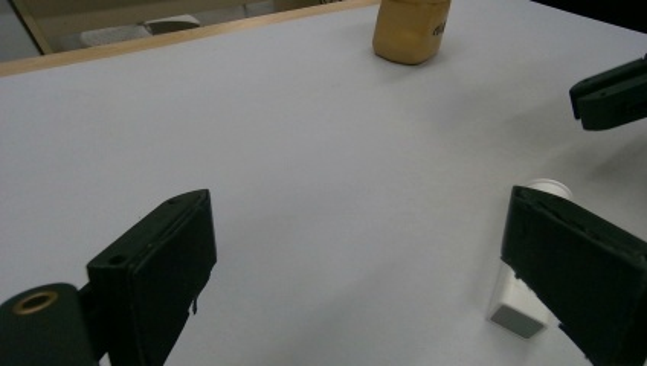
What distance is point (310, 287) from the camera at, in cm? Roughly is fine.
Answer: That's 17 cm.
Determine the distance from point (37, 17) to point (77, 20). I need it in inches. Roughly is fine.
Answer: Straight line: 4 in.
